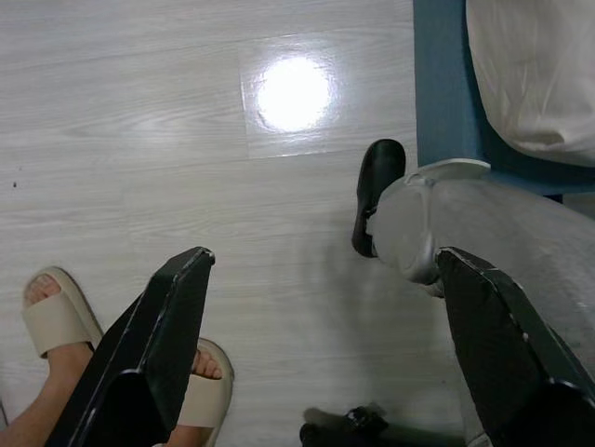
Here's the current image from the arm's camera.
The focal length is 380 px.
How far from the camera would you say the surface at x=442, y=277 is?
11.2 cm
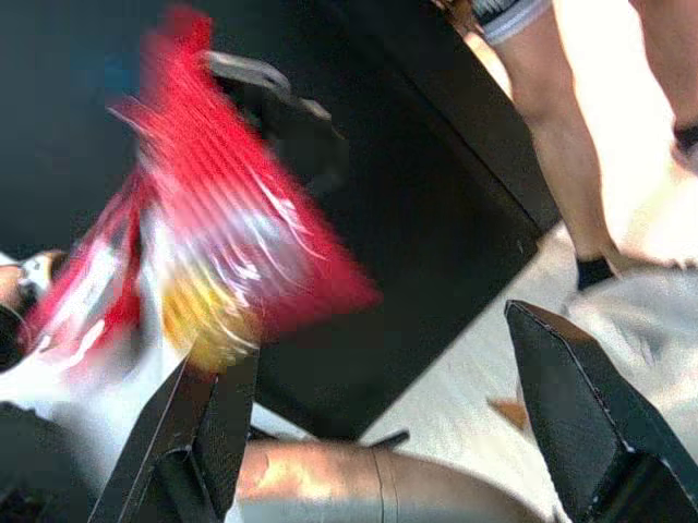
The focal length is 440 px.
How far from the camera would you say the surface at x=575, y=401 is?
8.3 cm
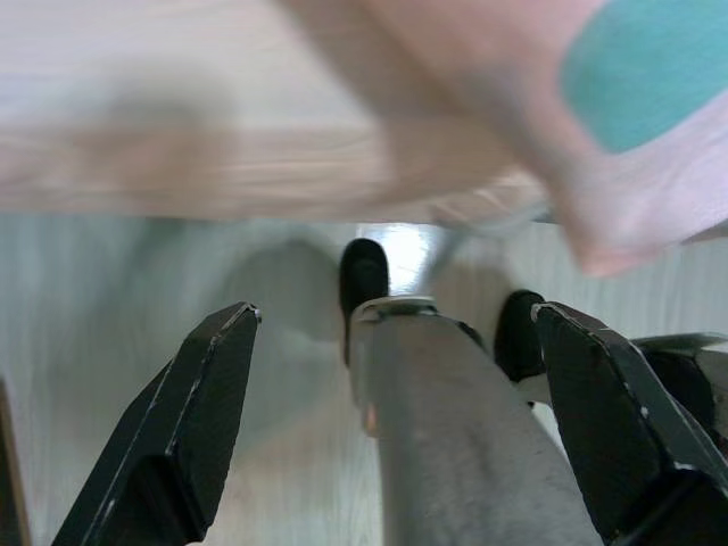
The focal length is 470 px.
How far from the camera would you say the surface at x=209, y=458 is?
8.0 cm
